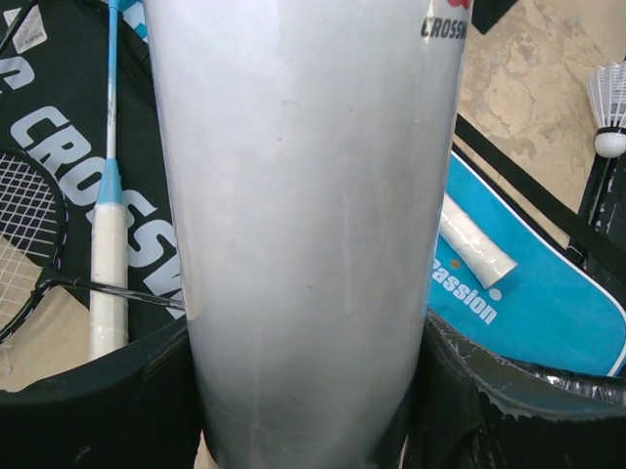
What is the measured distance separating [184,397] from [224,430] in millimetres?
14

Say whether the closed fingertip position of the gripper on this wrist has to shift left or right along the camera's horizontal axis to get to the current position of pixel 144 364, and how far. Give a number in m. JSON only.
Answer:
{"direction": "left", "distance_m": 0.037}

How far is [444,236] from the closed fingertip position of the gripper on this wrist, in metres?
0.22

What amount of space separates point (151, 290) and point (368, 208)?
12.60 inches

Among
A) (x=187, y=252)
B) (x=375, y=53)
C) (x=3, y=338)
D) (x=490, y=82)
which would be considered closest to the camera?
(x=375, y=53)

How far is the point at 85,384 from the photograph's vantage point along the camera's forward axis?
7.5 centimetres

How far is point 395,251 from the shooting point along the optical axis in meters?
0.08

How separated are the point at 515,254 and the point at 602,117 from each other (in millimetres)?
163

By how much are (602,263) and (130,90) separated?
17.94 inches

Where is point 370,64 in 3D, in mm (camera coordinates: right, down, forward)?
(8, -25, 61)

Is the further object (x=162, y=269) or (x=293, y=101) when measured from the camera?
(x=162, y=269)

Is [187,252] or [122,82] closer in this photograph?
[187,252]

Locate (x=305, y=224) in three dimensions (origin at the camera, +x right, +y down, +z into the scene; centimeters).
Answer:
(-0.1, -0.2, 7.0)

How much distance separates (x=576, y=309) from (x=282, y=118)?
0.32 meters

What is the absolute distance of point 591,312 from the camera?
0.30 m

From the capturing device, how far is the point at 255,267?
75 millimetres

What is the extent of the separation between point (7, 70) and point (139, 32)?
13.6cm

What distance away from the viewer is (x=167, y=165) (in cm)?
8.1

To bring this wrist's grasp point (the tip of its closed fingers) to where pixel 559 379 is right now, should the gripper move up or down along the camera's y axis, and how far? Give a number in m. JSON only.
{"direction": "down", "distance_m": 0.067}

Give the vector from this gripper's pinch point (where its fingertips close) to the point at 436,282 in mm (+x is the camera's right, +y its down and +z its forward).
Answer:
(95, 12, 176)

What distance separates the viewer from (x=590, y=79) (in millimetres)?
375

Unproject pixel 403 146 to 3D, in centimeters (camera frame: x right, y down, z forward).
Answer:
(1.5, -1.4, 6.8)

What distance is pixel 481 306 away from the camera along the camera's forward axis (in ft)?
1.03

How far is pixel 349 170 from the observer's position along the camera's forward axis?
67 millimetres

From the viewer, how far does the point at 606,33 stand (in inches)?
16.85

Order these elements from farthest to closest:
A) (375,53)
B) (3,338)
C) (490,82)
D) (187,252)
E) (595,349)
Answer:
(490,82)
(3,338)
(595,349)
(187,252)
(375,53)

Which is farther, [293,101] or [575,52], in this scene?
[575,52]
